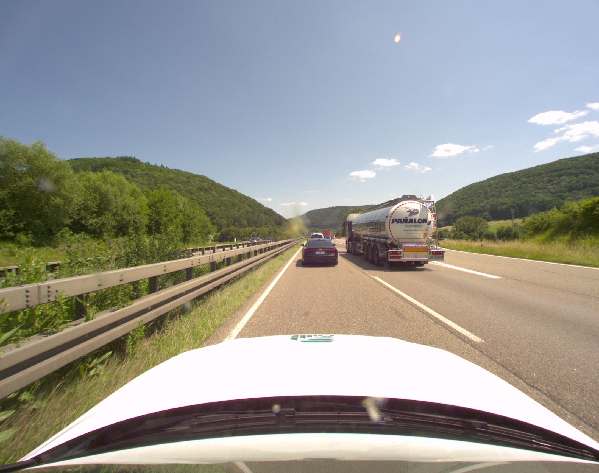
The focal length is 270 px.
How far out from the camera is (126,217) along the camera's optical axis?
123 feet

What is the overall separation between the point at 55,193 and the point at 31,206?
13.1ft

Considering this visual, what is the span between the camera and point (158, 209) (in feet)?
154

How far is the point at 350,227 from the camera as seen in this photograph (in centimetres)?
2384

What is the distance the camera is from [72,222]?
32160 mm

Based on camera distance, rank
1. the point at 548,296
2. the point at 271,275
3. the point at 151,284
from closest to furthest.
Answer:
the point at 151,284 → the point at 548,296 → the point at 271,275

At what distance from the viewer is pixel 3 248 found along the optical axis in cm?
2286

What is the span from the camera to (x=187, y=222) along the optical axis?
5129 cm

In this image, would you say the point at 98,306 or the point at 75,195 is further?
the point at 75,195

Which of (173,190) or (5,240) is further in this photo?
(173,190)

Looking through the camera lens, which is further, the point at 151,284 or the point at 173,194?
the point at 173,194

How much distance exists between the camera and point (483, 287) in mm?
7418

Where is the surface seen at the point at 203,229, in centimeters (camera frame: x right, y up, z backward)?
(-2273, 168, -6427)

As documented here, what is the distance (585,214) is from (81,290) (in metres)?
40.0

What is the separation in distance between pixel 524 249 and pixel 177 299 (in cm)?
2218

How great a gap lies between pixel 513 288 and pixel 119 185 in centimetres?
4541

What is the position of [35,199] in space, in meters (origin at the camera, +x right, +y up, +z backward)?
(-26.36, 3.64, -27.63)

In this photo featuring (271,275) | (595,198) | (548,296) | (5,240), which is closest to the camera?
(548,296)

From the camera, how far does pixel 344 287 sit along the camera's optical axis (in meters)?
7.64

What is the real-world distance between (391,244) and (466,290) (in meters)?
5.88

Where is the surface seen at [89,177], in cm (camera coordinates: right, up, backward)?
(-2666, 742, -3488)

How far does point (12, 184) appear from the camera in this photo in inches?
923

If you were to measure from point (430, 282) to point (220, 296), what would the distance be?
636 cm
